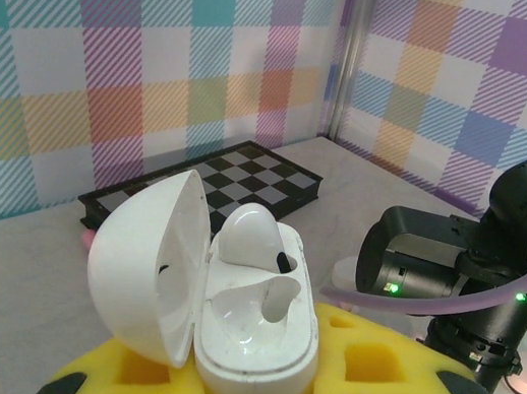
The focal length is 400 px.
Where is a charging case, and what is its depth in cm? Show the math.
Pixel: (166, 293)
Edges: (118, 208), (313, 376)
Apparent size = √((313 - 118)² + (376 - 208)²) = 257 px
Actual size ≈ 4.0 cm
Depth = focal length · actual size / apparent size = 400 · 4.0 / 257 = 6.2 cm
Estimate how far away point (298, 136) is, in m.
0.98
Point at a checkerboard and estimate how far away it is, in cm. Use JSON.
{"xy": [243, 174], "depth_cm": 68.4}
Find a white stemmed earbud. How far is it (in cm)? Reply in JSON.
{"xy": [249, 237], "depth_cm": 7.8}
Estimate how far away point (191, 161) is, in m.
0.71
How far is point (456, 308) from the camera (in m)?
0.27
